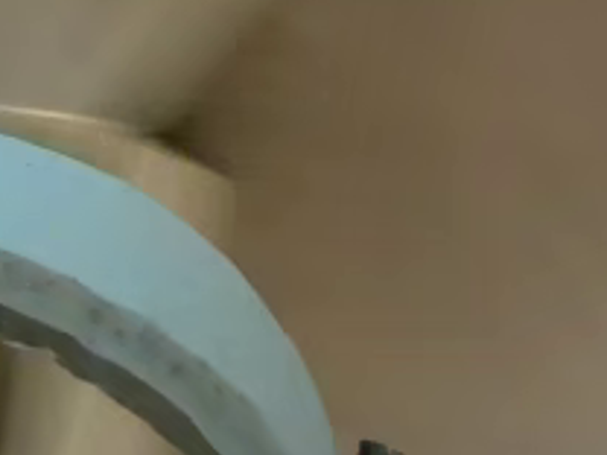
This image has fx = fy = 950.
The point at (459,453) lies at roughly 38.4 centimeters from the camera.
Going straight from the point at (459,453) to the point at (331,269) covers 9.0 centimeters.
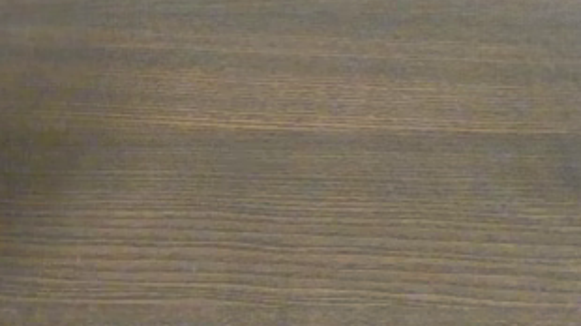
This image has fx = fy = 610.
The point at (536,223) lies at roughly 32.6 centimeters from the camera.
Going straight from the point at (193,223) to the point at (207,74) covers 10.3 centimeters.
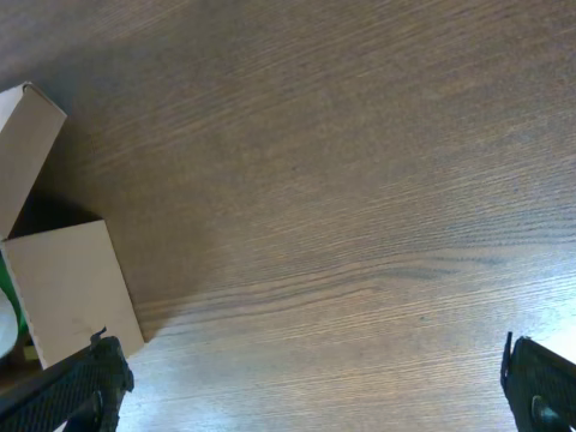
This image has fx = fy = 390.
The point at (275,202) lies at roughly 33.9 centimeters from the camera.
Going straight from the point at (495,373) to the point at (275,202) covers 23.2 centimeters.
